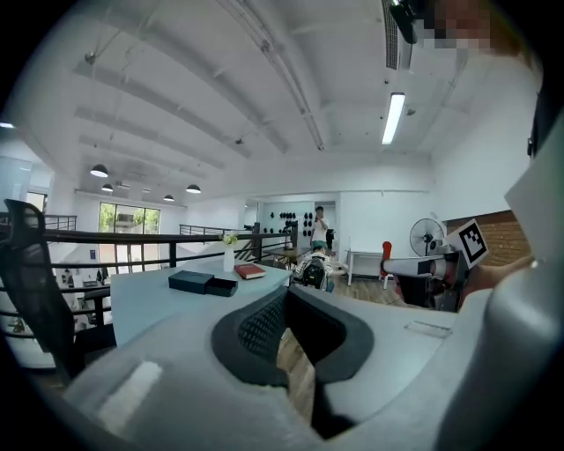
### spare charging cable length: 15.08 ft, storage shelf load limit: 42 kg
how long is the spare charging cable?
The spare charging cable is 15.08 ft long.

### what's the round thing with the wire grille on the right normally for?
Blowing air to cool people.

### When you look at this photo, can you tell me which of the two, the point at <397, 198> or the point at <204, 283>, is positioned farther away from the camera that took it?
The point at <397, 198>.

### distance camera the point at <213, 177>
5.66 m.

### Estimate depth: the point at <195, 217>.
6.08 m.

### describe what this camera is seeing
A fisheye view from a gripper over a table in a bright, white, loft-like room, with dark railings, a small vase, a standing fan and a person in the background.

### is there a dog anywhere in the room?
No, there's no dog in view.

